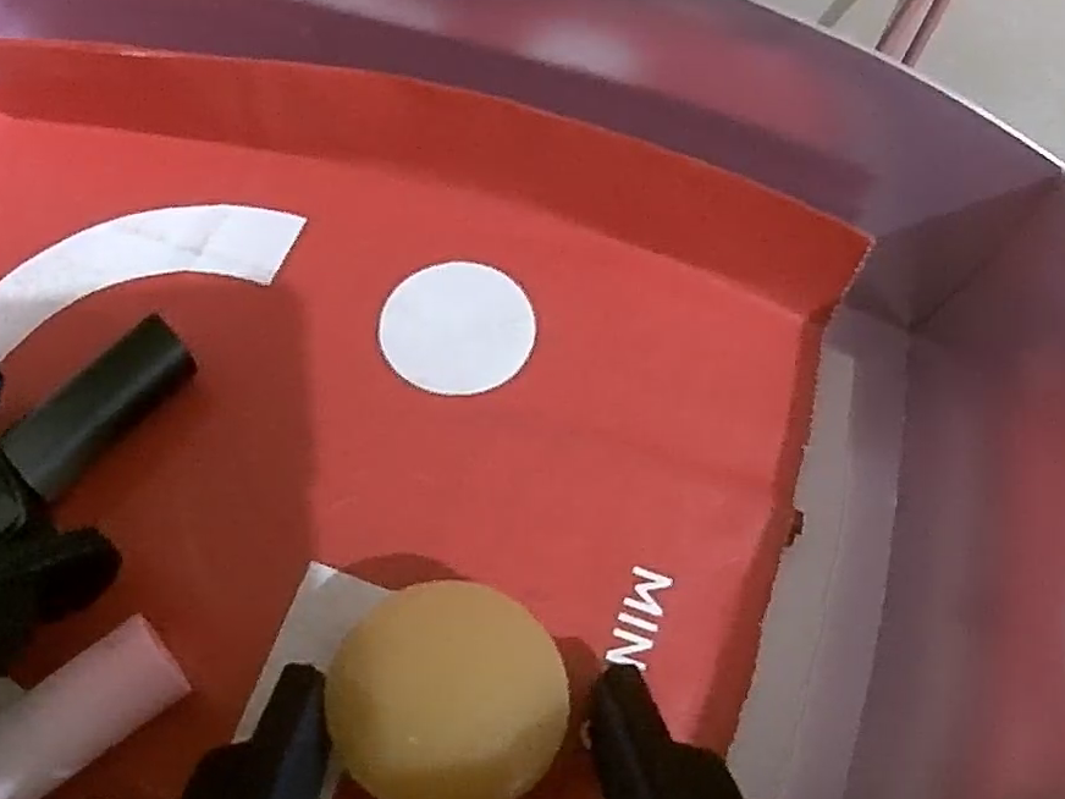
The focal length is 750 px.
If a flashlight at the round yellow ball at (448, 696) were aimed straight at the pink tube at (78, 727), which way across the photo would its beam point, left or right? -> left
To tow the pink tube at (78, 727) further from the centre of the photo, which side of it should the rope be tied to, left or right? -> left
